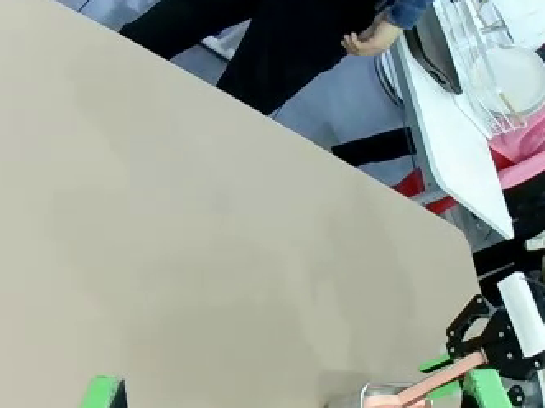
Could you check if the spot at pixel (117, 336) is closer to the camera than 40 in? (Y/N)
Y.

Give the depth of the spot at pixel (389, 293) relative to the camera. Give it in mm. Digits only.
851

